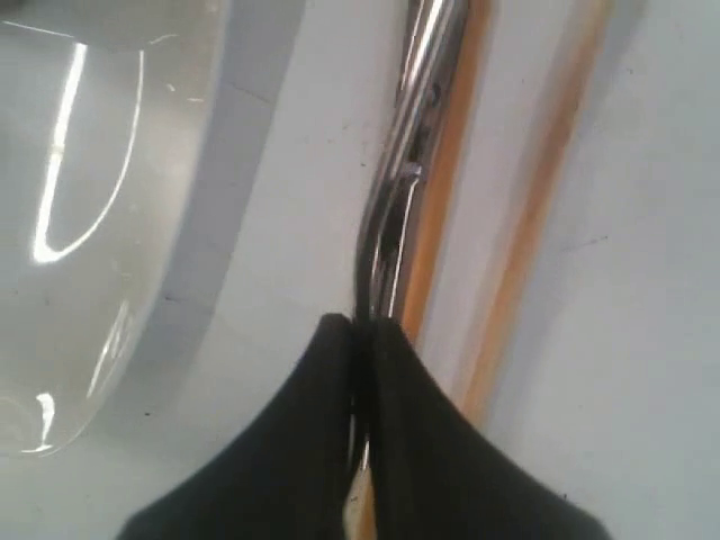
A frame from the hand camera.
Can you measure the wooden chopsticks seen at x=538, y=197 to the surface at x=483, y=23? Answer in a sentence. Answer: The distance separating the wooden chopsticks seen at x=538, y=197 and the surface at x=483, y=23 is roughly 2.1 inches.
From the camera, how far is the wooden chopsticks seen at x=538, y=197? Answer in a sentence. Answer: In camera coordinates, the wooden chopsticks seen at x=538, y=197 have a depth of 6.8 inches.
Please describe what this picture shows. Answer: The picture shows a gripper above a pale surface, with shiny metallic objects and two slender orange-brown sticks lying beneath and beside it, and part of a glossy, pale, rounded container on the left.
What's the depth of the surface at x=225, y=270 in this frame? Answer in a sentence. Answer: From the lens, the surface at x=225, y=270 is about 7.3 inches away.
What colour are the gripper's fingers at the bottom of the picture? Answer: Black
